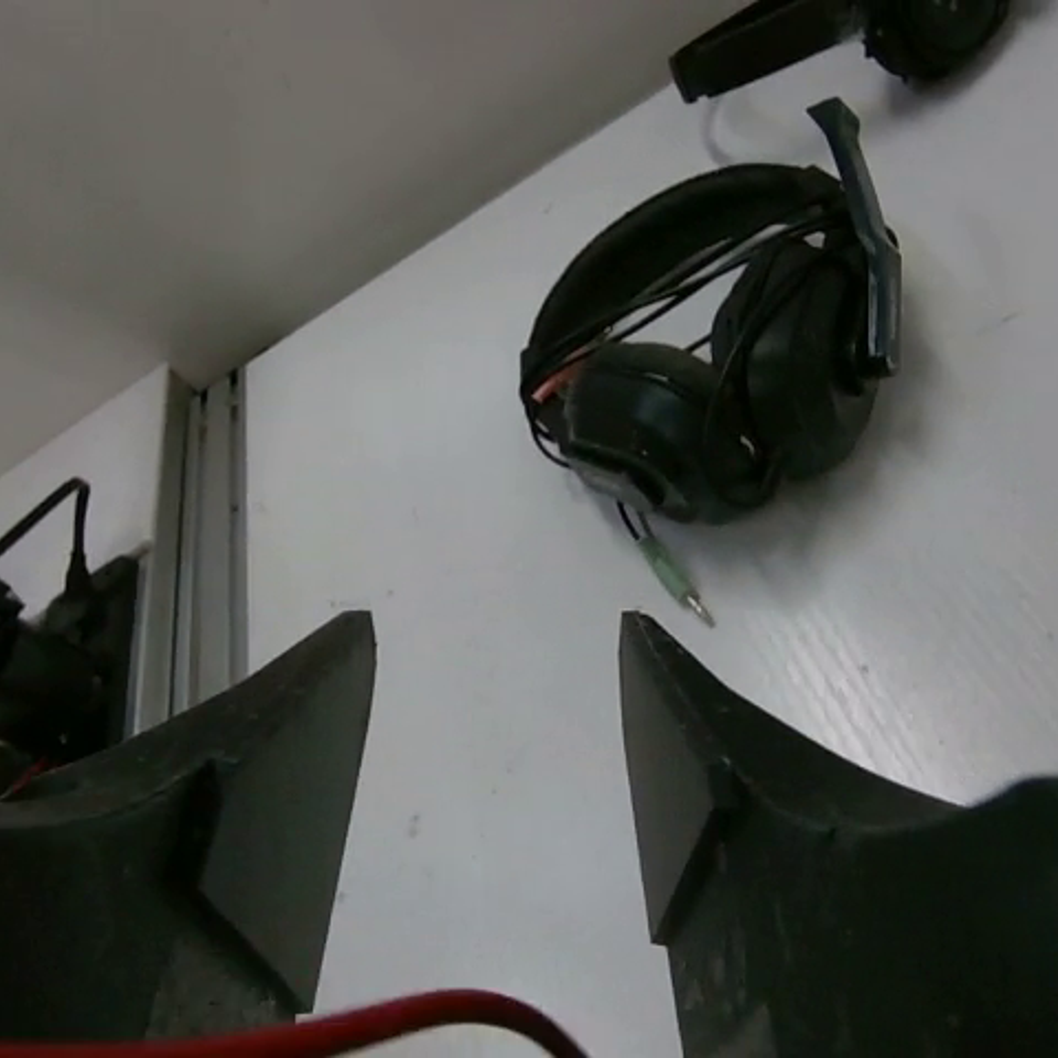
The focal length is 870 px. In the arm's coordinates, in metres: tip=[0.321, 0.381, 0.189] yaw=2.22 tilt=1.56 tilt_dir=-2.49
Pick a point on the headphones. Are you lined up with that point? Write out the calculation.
Headphones: pixel (691, 439)
Going straight down, the gripper lands at: (759, 894)
Offset right in the picture ≈ 0.016 m (as if seen from straight overhead; perspective puts the point's pixel left of the landing spot)
Offset up in the picture ≈ 0.129 m
Picture right, in the arm's axes = (cos(yaw), sin(yaw)) = (cos(2.22), sin(2.22)) = (-0.605, 0.797)
Picture up, in the arm's axes = (-sin(yaw), cos(yaw)) = (-0.797, -0.605)
Move = offset right * picture right + offset up * picture up = 0.016 * (-0.605, 0.797) + 0.129 * (-0.797, -0.605) = (-0.112, -0.065) m
New position = tip + move = (0.321, 0.381) + (-0.112, -0.065) = (0.209, 0.316) m
Length of the move = sqrt((-0.112)^2 + (-0.065)^2) = 0.129 m
Lined up (within 0.02 m)? 0.129 >= 0.02, so no
